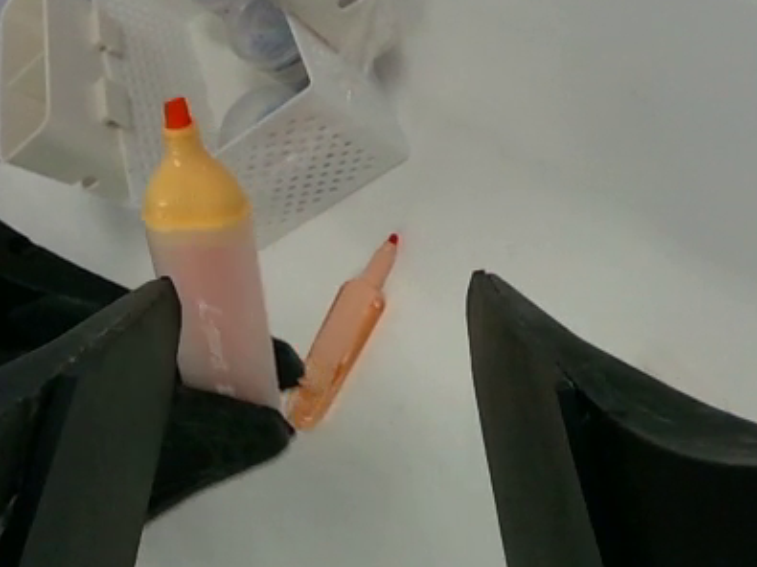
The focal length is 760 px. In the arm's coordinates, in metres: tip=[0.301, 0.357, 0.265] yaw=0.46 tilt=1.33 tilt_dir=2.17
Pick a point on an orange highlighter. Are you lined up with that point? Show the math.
Orange highlighter: at (355, 313)
Spot straight below the gripper: (614, 422)
Error right in the picture ≈ -0.123 m
Error up in the picture ≈ 0.064 m
Picture right, in the arm's axes = (cos(yaw), sin(yaw)) = (cos(0.46), sin(0.46)) = (0.896, 0.444)
Picture up, in the arm's axes = (-sin(yaw), cos(yaw)) = (-0.444, 0.896)
Move = error right × picture right + error up × picture up = -0.123 × (0.896, 0.444) + 0.064 × (-0.444, 0.896) = (-0.139, 0.003) m
New position = tip + move = (0.301, 0.357) + (-0.139, 0.003) = (0.162, 0.360) m
Distance to move = √((-0.139)² + 0.003²) = 0.139 m
Lined up (within 0.02 m)? 0.139 ≥ 0.02, so no
